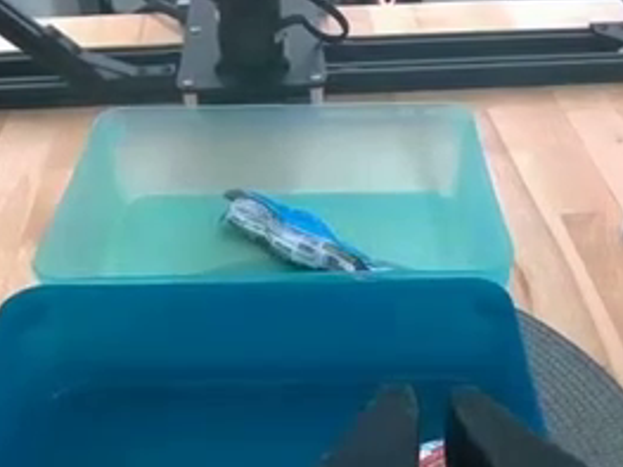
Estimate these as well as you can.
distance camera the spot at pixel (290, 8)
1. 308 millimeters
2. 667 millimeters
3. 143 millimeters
2.
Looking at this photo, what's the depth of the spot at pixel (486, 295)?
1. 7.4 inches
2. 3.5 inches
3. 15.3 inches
3.
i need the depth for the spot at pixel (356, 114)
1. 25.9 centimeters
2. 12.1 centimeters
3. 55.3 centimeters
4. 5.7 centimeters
3.
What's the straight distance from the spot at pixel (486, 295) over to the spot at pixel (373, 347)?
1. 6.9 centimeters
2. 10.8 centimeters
1.
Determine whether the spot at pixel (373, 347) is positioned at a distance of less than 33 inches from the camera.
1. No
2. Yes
2.
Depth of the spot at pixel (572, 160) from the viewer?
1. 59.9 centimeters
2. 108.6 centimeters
1.
